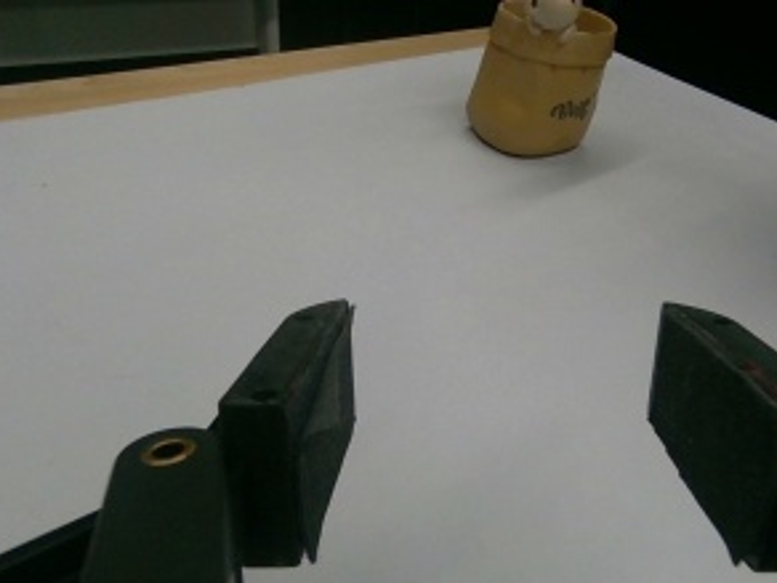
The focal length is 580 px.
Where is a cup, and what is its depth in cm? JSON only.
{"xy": [538, 83], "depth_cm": 34.1}
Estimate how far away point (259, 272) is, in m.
0.252
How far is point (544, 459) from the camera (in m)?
0.201
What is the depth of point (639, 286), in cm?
28.8
